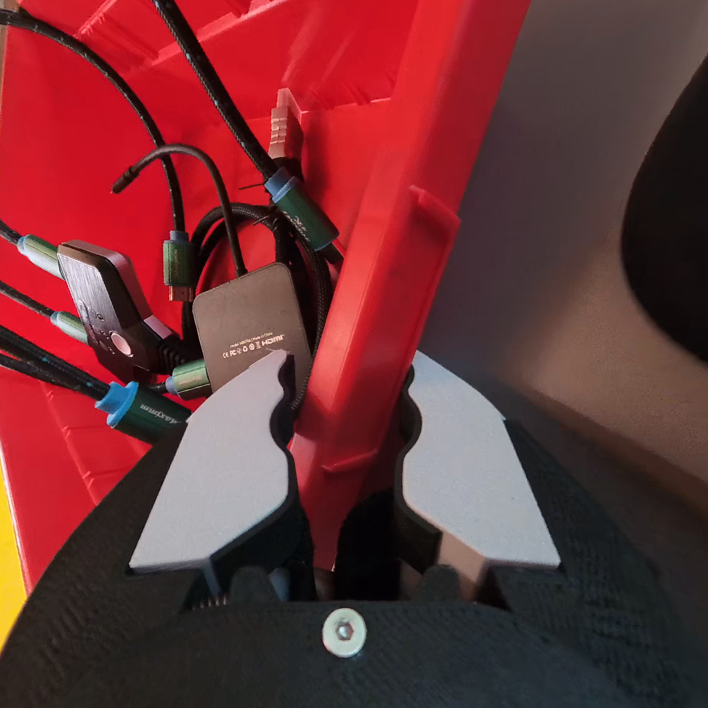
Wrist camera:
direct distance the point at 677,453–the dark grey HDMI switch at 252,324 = 15 centimeters.
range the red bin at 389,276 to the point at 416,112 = 4 centimeters.
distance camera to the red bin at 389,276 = 10 centimeters.
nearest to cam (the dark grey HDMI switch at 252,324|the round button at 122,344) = The dark grey HDMI switch.
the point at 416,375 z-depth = 11 centimeters.
